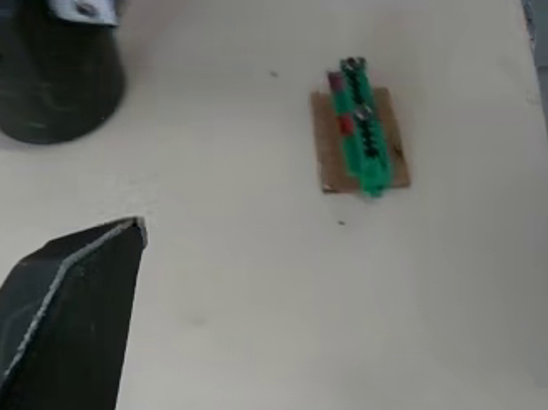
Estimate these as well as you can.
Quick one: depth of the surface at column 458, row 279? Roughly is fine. 8 inches
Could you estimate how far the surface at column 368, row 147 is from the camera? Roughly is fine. 8 inches
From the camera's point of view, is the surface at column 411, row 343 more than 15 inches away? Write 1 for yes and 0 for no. 0
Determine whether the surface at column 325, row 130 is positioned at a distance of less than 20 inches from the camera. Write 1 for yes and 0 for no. 1
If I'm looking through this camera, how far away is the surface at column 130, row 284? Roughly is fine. 4 inches
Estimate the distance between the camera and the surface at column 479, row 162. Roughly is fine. 8 inches
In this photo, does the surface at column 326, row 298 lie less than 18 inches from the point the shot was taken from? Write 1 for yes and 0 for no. 1
